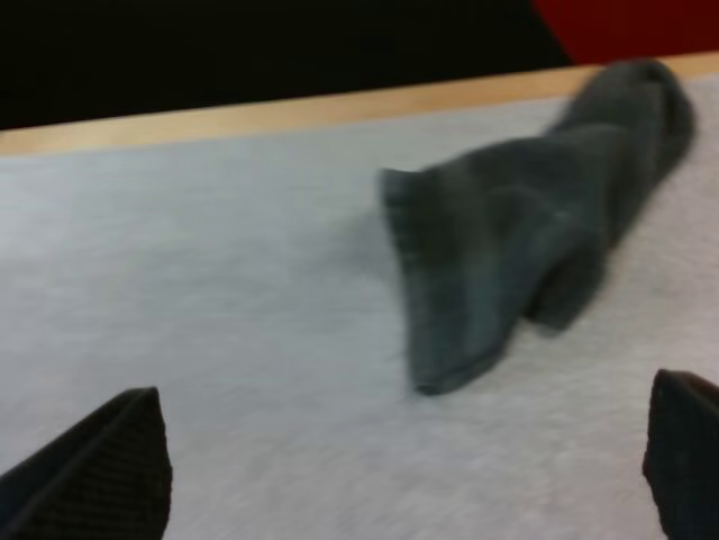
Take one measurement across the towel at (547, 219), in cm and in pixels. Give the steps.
Real span ≈ 20.9 cm
Edges: (403, 288), (685, 155)
Span in pixels = √((685 − 403)² + (288 − 155)²) = 312 px
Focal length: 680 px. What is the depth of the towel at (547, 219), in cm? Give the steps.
Depth = focal length × real span ÷ span in pixels = 680 × 20.9 ÷ 312 = 45.6 cm
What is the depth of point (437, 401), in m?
0.428
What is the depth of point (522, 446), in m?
0.394
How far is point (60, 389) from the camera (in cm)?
55.1
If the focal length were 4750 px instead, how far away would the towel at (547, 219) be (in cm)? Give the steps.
Depth = focal length × real span ÷ span in pixels = 4750 × 20.9 ÷ 312 = 318.2 cm
